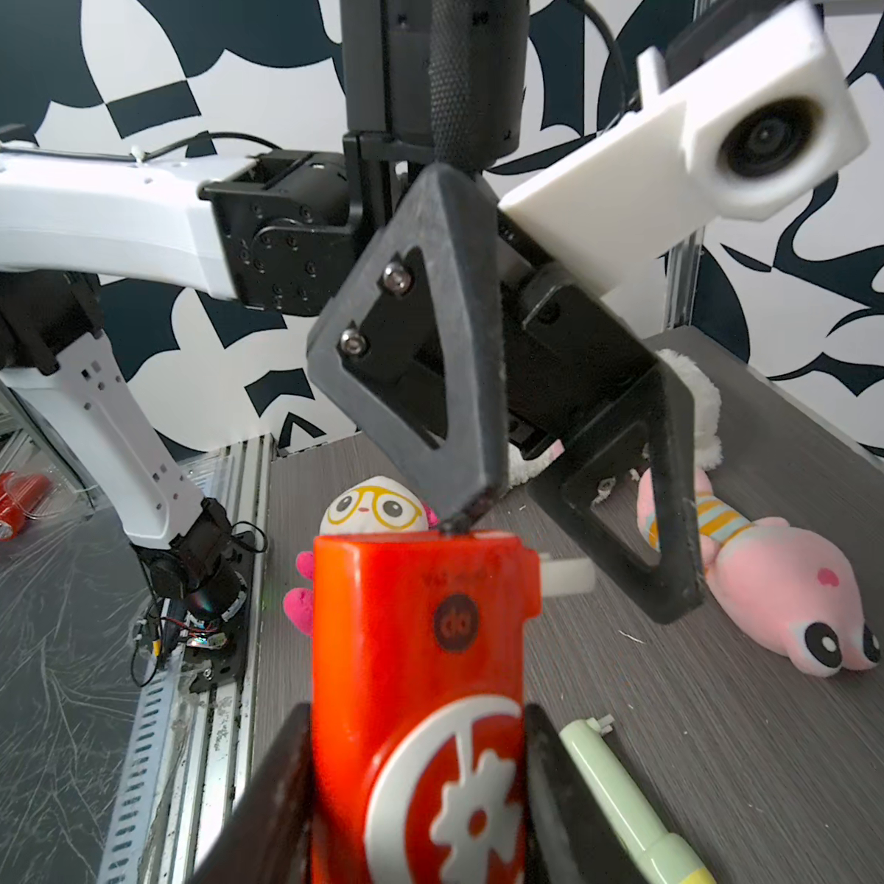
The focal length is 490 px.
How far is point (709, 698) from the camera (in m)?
0.417
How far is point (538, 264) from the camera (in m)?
0.155
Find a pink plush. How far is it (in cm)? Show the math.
Position in the image: (781, 578)
Opposite edges: (745, 632), (810, 531)
Size in pixels = sqrt((810 - 745)^2 + (632 - 531)^2) = 120 px
True size: about 9.4 cm
Depth = focal length * true size / size in pixels = 490 * 9.4 / 120 = 38.4 cm
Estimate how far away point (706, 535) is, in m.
0.446
